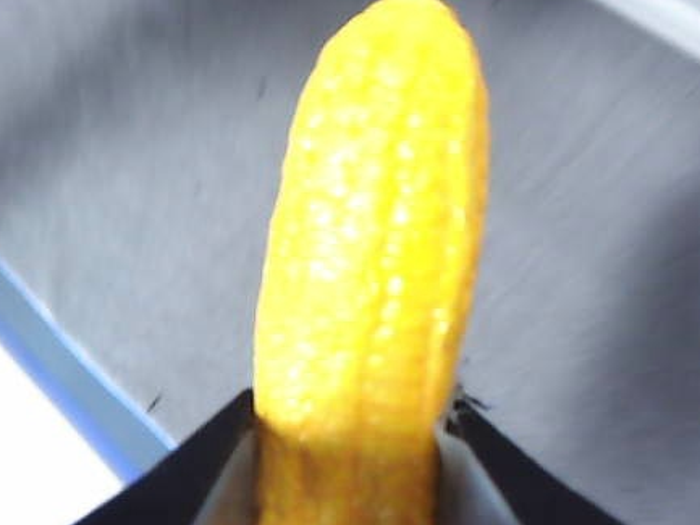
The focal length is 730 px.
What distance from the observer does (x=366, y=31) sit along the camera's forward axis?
10.9 centimetres

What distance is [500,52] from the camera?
33.8cm

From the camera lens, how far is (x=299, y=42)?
0.365 meters

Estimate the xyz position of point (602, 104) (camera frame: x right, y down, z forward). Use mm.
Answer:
(111, -70, 323)

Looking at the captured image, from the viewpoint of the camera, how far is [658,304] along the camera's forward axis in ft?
0.990

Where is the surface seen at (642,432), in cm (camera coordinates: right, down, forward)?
(11.8, 6.8, 29.4)

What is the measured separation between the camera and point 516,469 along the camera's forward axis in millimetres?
99

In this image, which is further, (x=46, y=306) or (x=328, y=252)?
(x=46, y=306)

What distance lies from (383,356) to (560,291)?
221mm

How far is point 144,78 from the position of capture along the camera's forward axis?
381 mm

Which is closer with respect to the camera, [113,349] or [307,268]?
[307,268]

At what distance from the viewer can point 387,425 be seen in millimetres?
109

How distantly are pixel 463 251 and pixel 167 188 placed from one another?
281 mm

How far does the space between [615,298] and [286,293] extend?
230 millimetres

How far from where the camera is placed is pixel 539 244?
31.7 centimetres

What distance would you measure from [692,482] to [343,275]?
24.1 centimetres

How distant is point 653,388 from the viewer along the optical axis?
0.296 m

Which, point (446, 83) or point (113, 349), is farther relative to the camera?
point (113, 349)

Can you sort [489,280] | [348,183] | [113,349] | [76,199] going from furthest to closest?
[76,199]
[113,349]
[489,280]
[348,183]

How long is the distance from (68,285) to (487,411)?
214 millimetres

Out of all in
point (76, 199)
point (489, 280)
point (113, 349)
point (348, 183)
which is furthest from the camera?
point (76, 199)

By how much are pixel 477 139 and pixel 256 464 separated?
0.061 meters

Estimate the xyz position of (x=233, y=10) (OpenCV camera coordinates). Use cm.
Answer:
(-6.0, -13.0, 37.7)
